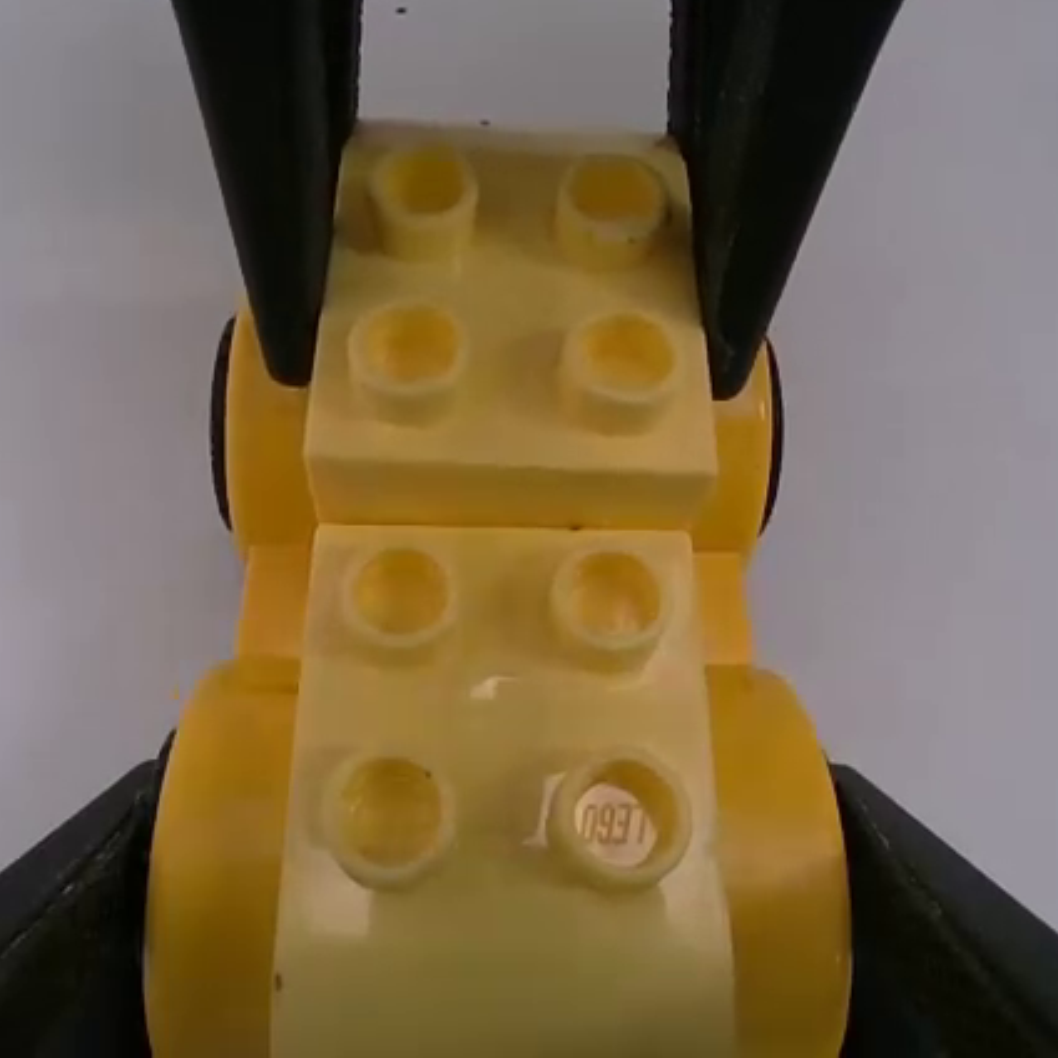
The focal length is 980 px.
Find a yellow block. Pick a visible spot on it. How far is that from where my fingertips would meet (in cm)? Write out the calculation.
Where the fingertips would meet: at (484, 822), depth ≈ 9.5 cm
Yellow block: at (504, 877), depth ≈ 6.7 cm
Ahead = object depth − fingertip depth = 6.7 − 9.5 = -2.8 cm
Right of the fingertips ≈ 0.1 cm
Down from the fingertips ≈ -0.6 cm
Total distance = √(ahead² + right² + down²) = √((-2.8)² + 0.1² + (-0.6)²) = 2.9 cm
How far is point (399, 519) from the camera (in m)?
0.082
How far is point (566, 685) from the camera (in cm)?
7.5
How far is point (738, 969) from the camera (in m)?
0.072
